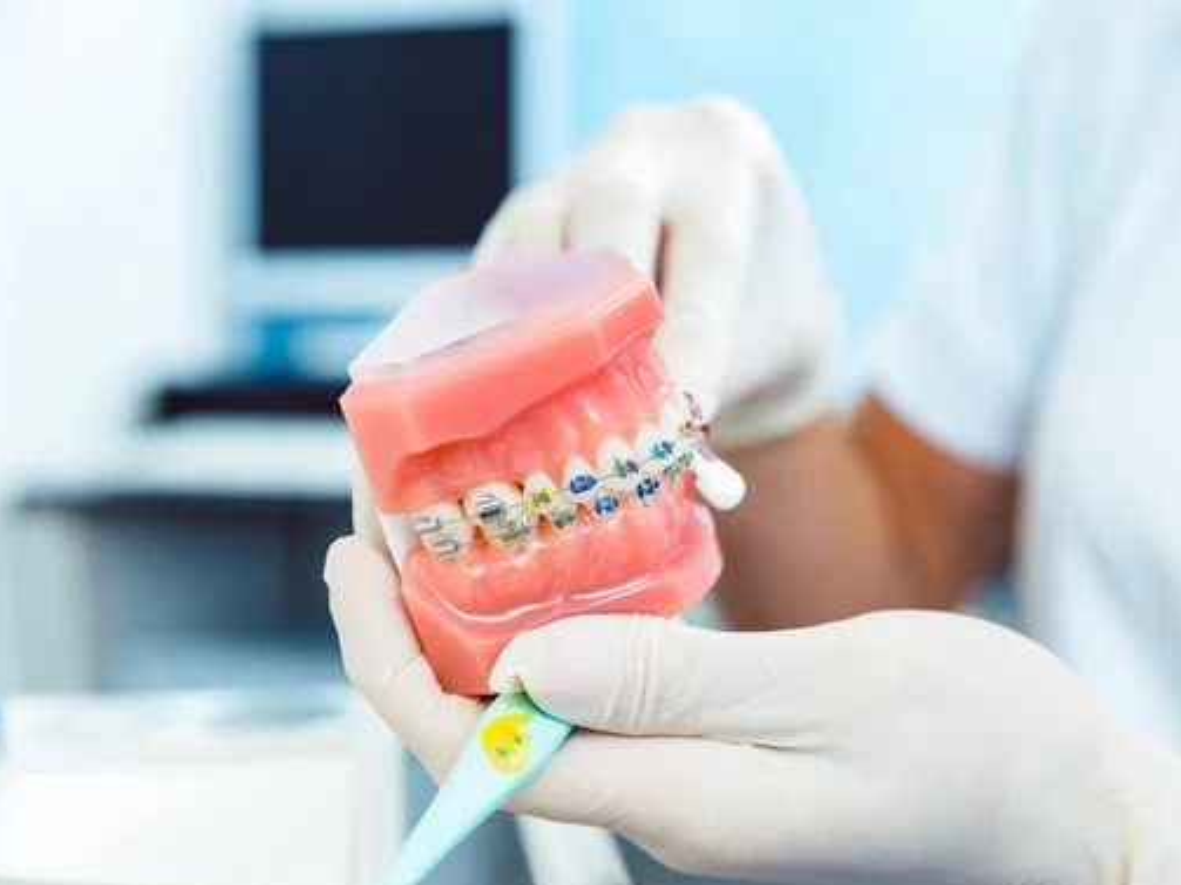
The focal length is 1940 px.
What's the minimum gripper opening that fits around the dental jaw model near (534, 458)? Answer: 0.063 m.
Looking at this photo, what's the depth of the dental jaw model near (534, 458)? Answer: 0.342 m.
